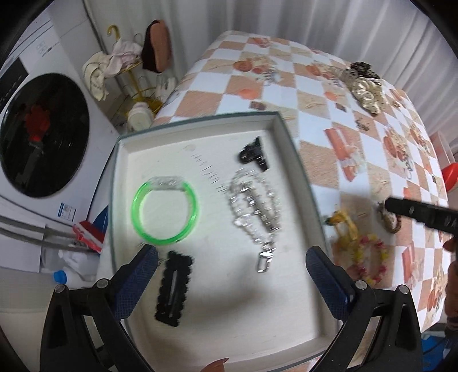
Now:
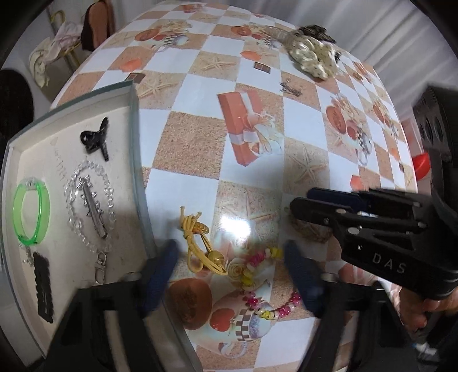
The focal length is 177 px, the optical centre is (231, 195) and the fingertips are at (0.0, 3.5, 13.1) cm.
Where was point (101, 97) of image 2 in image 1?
[248, 118]
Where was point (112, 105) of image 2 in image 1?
[257, 126]
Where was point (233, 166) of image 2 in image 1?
[344, 181]
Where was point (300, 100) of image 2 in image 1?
[368, 134]
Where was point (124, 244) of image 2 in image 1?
[288, 236]
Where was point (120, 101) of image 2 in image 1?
[264, 124]
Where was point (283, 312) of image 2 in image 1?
[377, 279]
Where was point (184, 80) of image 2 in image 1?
[298, 116]
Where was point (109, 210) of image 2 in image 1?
[276, 209]
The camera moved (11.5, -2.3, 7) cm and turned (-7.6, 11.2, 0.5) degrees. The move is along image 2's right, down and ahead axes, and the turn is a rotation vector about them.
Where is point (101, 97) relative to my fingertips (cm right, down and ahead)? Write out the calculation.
Match in image 1: (248, 118)
Lens distortion: too large to triangulate
Depth ~ 12.2 cm
Right of the camera ~ -13.1 cm
Down from the camera ~ -9.9 cm
Offset = (right, down, depth) - fingertips = (-13.1, -9.9, 12.2) - (0.0, 3.5, 13.1) = (-13.1, -13.4, -0.9) cm
Between the fingers? no
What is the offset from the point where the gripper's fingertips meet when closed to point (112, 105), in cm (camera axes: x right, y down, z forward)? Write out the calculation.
Match in image 1: (257, 126)
Lens distortion: too large to triangulate
Depth ~ 14.0 cm
Right of the camera ~ -12.7 cm
Down from the camera ~ -9.7 cm
Offset = (right, down, depth) - fingertips = (-12.7, -9.7, 14.0) - (0.0, 3.5, 13.1) = (-12.7, -13.2, 0.9) cm
Between the fingers? no
